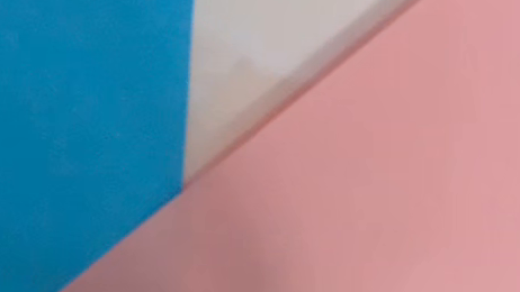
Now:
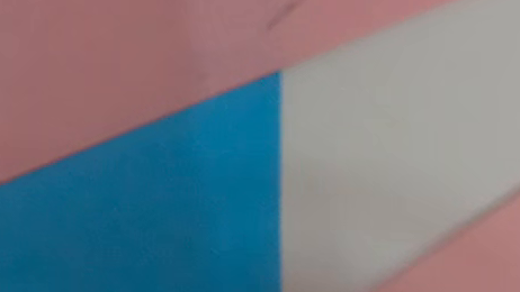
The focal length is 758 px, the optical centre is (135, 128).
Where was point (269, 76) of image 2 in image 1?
out of view
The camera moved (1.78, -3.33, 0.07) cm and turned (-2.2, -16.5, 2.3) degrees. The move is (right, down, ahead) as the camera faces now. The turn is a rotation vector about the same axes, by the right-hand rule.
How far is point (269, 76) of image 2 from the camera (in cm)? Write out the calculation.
Match in image 1: out of view, so can't triangulate
Estimated depth ≈ 9.0 cm
